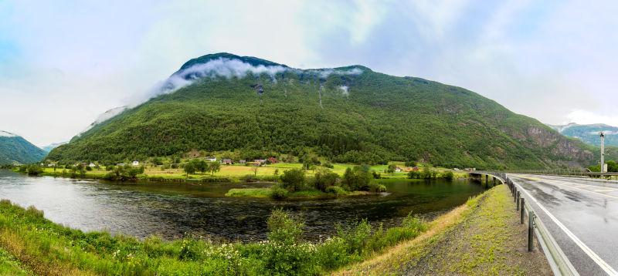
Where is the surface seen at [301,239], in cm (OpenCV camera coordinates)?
(-71, 985, 2914)

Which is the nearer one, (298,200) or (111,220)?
(111,220)

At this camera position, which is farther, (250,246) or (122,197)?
(122,197)

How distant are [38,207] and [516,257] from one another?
56.6m

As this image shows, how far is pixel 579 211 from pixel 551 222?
12.8ft

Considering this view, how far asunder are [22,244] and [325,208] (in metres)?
41.5

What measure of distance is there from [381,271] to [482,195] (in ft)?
130

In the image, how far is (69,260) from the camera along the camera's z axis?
13.5m

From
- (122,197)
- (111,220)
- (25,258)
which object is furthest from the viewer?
(122,197)

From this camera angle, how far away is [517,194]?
19328mm

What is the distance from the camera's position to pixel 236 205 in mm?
51438

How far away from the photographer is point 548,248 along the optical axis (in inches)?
295

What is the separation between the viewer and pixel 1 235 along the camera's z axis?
42.4 ft

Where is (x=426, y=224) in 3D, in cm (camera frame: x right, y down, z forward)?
(1084, 805, 2784)

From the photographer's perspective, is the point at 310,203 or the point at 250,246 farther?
the point at 310,203

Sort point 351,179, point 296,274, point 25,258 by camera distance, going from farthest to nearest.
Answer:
point 351,179 > point 296,274 > point 25,258

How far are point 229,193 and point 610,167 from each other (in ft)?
297

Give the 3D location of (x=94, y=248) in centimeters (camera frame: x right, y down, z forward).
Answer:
(-1381, 714, 1938)

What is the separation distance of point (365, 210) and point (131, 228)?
108 feet

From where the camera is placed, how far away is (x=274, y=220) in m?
27.0

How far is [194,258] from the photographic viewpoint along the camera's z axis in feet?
64.8

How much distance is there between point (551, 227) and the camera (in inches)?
467

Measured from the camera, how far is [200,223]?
119 ft
